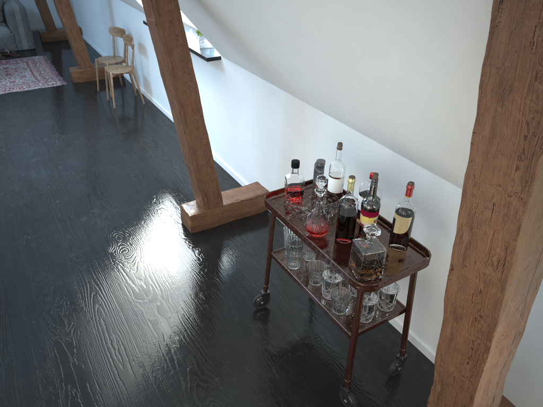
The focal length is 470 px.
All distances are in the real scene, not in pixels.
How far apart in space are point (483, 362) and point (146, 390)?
155 centimetres

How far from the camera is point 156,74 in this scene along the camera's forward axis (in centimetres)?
490

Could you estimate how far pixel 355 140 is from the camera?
2.42 metres

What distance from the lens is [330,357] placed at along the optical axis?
7.74ft

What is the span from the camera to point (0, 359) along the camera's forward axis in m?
2.31

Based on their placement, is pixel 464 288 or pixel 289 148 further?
pixel 289 148

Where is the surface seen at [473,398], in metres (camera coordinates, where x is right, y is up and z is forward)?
(0.57, -0.55, 1.32)

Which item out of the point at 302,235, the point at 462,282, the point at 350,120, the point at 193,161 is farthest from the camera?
the point at 193,161

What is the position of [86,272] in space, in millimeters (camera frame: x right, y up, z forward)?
(-1126, -420, 2857)

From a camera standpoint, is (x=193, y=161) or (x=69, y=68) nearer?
(x=193, y=161)

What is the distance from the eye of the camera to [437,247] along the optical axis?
6.96 ft

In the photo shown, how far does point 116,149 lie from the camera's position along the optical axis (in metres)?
4.27

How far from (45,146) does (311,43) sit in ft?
11.0

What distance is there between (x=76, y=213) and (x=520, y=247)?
309 cm

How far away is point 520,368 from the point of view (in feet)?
6.26

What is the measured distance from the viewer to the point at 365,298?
2.05 metres

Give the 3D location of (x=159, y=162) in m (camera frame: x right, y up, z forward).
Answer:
(-0.97, 0.35, 4.07)

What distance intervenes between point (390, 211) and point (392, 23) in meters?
1.27

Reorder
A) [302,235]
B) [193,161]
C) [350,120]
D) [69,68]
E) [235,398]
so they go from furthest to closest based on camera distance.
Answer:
1. [69,68]
2. [193,161]
3. [350,120]
4. [235,398]
5. [302,235]

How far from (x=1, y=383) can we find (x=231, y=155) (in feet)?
7.35

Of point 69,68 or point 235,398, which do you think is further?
point 69,68

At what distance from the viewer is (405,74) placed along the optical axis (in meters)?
1.40

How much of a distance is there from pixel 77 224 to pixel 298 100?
1.76 meters
